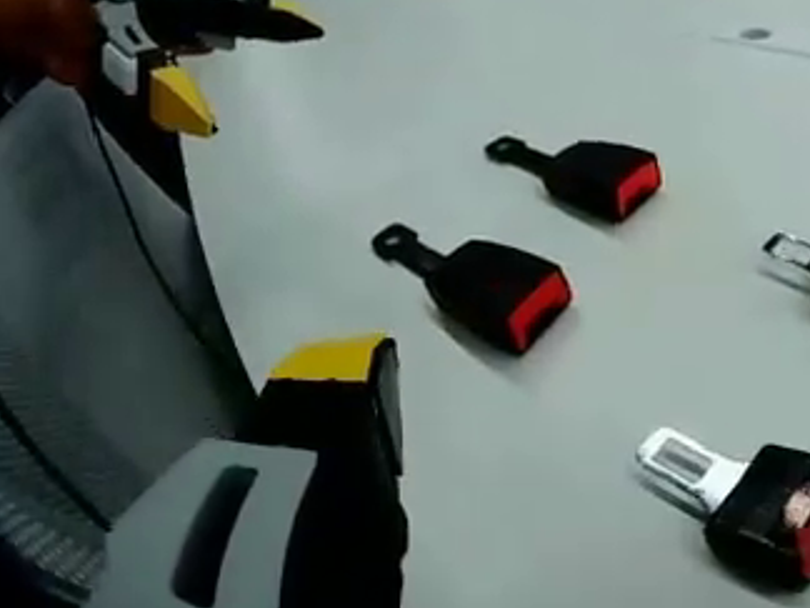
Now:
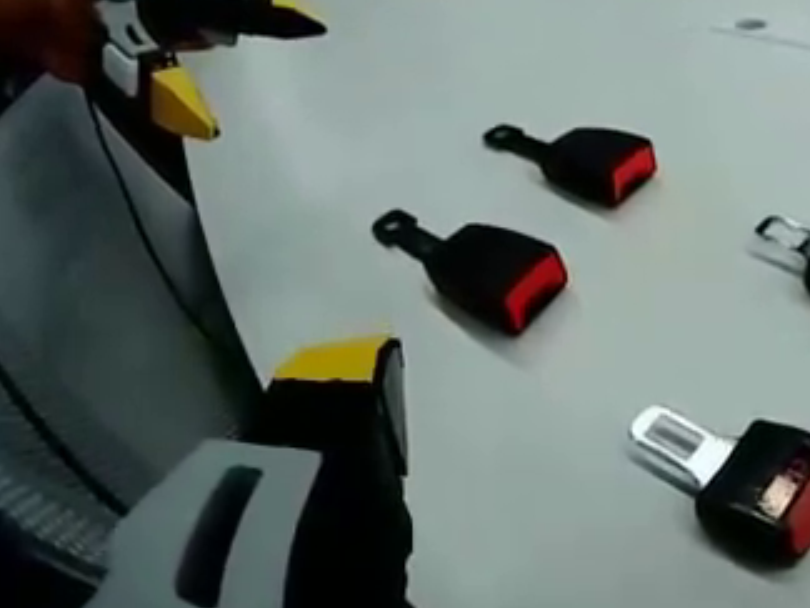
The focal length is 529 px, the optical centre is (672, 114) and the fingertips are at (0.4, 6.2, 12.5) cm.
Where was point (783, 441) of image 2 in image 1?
[794, 465]
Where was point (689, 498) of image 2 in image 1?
[698, 522]
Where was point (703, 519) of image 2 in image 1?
[712, 543]
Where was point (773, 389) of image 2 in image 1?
[781, 410]
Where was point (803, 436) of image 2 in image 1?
out of view
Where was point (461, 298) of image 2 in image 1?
[463, 317]
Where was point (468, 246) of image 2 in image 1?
[470, 263]
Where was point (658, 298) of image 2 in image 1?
[664, 317]
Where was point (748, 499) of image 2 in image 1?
[758, 524]
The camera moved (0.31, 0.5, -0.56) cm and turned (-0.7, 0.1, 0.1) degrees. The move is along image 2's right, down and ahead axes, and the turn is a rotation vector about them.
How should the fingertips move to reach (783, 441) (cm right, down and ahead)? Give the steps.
Same point in image 1: (794, 465)
Lens distortion: too large to triangulate
Depth: about 16.2 cm
Right of the camera: about 4.0 cm
Down from the camera: about 11.8 cm
From the fingertips = (right, down, depth) - fingertips = (4.0, 11.8, 16.2) - (0.4, 6.2, 12.5) = (3.6, 5.6, 3.7) cm
Is that point where the fingertips would close? no
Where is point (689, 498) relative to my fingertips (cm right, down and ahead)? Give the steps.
Same point in image 1: (698, 522)
Lens distortion: too large to triangulate
Depth: about 17.3 cm
Right of the camera: about 0.7 cm
Down from the camera: about 15.5 cm
From the fingertips = (right, down, depth) - fingertips = (0.7, 15.5, 17.3) - (0.4, 6.2, 12.5) = (0.3, 9.3, 4.8) cm
Is that point where the fingertips would close? no
